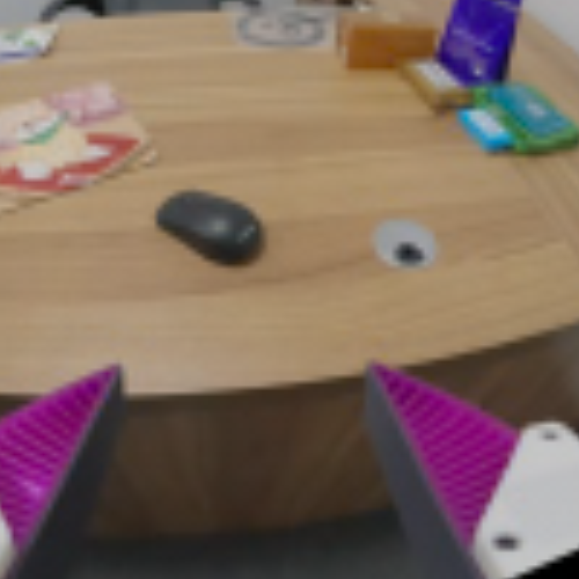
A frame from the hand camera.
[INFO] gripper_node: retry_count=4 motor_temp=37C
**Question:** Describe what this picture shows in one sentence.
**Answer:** A gripper with magenta ribbed fingers faces a curved wooden desk holding a computer mouse, a colourful illustrated item and several small packages.

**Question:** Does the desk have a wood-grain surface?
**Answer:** Yes, it does.

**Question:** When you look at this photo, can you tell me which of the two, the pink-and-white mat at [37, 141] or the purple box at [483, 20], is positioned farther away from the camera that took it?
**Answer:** The purple box

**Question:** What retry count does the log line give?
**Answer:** 4 retries

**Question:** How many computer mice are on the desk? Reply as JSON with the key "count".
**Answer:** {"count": 1}

